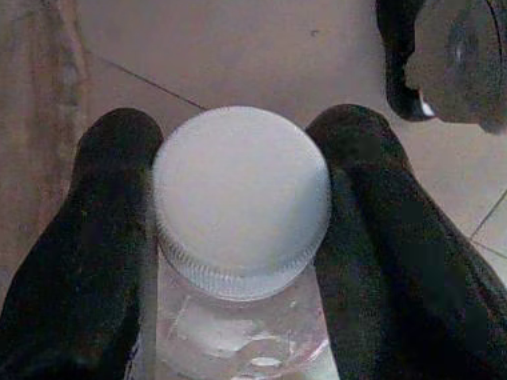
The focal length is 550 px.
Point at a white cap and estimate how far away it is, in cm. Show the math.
Position in the image: (239, 176)
Endpoints: (242, 107), (242, 299)
Size in the image = 299 − 107 = 192 px
Actual size ≈ 2.9 cm
Distance from the camera = focal length × actual size ÷ size in the image = 550 × 2.9 ÷ 192 = 8.3 cm
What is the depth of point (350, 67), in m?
0.607
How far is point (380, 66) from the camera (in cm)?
59.9
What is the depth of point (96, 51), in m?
0.674
